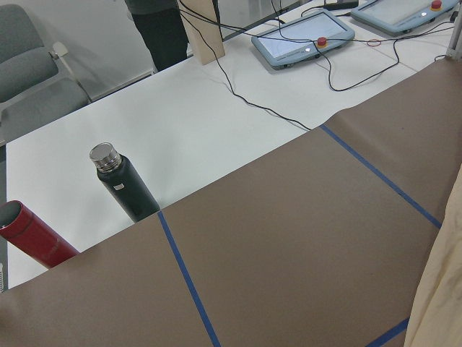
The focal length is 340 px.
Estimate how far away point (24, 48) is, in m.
1.884
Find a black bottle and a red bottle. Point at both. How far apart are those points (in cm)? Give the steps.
Black bottle: pixel (126, 184), depth ~ 67.6 cm
Red bottle: pixel (32, 234), depth ~ 61.6 cm
Difference in the image plane ~ 17.9 cm
Depth difference = 67.6 - 61.6 = 6.0 cm
Straight-line distance = sqrt(difference in the image plane**2 + depth difference**2) = sqrt(17.9**2 + 6.0**2) = 18.9 cm
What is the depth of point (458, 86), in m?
0.736
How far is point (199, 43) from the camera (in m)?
1.144
